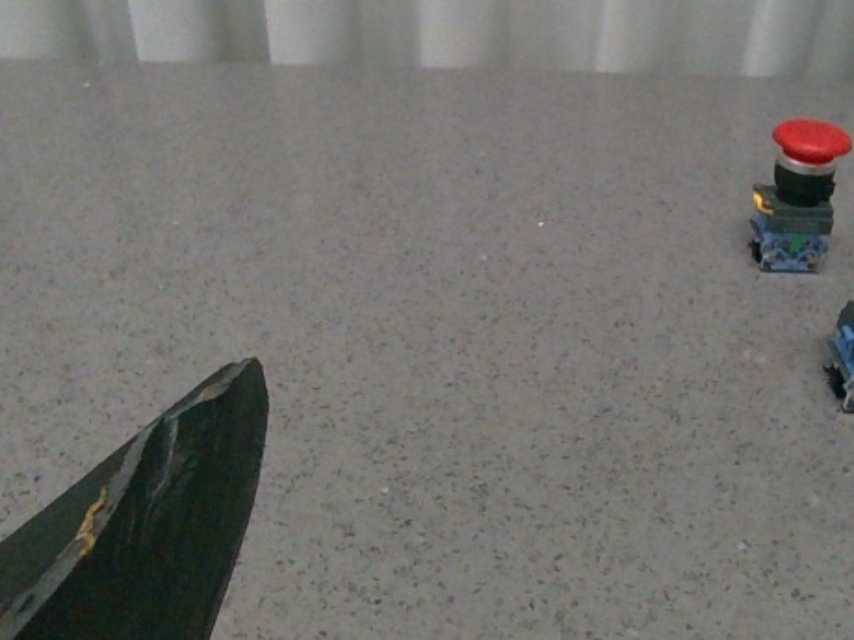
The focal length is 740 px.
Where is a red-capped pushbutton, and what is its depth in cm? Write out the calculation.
Location: (812, 143)
Edges: (776, 141), (851, 141)
Span in the image = 851 − 776 = 75 px
Physical span ≈ 3.5 cm
Distance = focal length × physical span ÷ span in the image = 740 × 3.5 ÷ 75 = 34.5 cm
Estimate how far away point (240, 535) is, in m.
0.091
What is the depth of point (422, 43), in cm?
69.0
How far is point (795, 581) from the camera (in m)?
0.240
